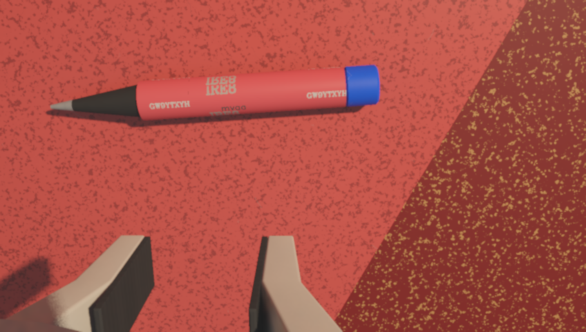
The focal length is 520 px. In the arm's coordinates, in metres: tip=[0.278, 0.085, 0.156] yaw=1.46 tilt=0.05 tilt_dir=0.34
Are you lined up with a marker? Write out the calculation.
Marker: at (236, 94)
Spot straight below the gripper: (246, 132)
Offset right in the picture ≈ -0.002 m
Offset up in the picture ≈ 0.021 m
Picture right, in the arm's axes = (cos(yaw), sin(yaw)) = (cos(1.46), sin(1.46)) = (0.111, 0.994)
Picture up, in the arm's axes = (-sin(yaw), cos(yaw)) = (-0.994, 0.111)
Move = offset right * picture right + offset up * picture up = -0.002 * (0.111, 0.994) + 0.021 * (-0.994, 0.111) = (-0.021, 0.000) m
New position = tip + move = (0.278, 0.085) + (-0.021, 0.000) = (0.257, 0.085) m
Length of the move = sqrt((-0.021)^2 + 0.000^2) = 0.021 m
Lined up (within 0.02 m)? 0.021 >= 0.02, so no
